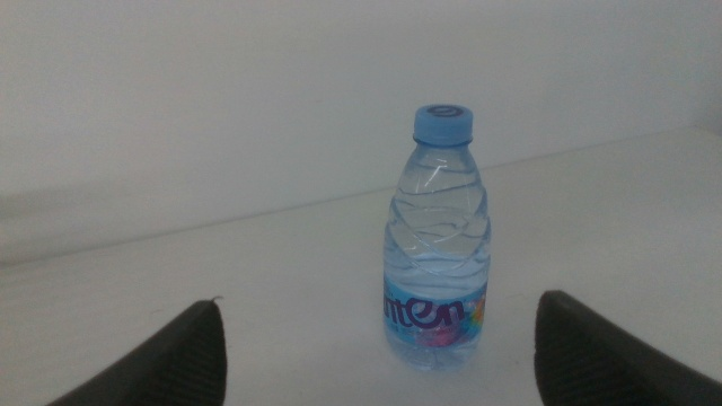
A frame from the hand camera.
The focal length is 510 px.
The axial distance from the jaws to the bottle seen at x=437, y=259 is 0.152 m.
Taken left-right from the claw, the bottle seen at x=437, y=259 is located 0.038 m right.
